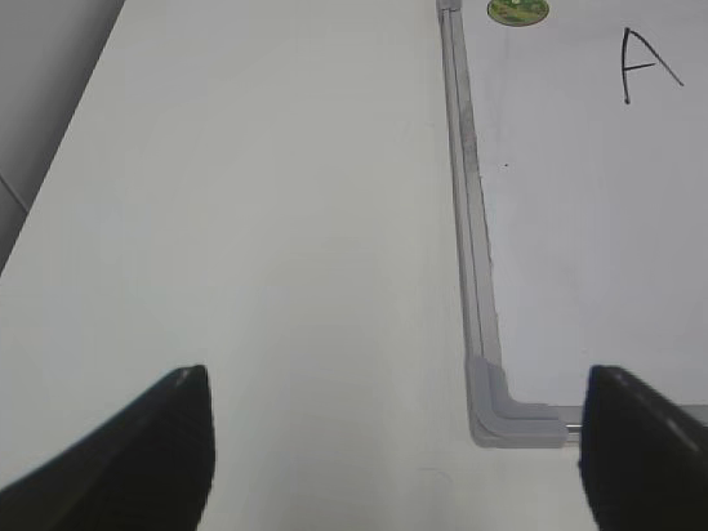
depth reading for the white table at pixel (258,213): 46.1 centimeters
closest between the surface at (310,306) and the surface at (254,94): the surface at (310,306)
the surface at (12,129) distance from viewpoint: 53.3 centimeters
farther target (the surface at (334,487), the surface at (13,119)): the surface at (13,119)
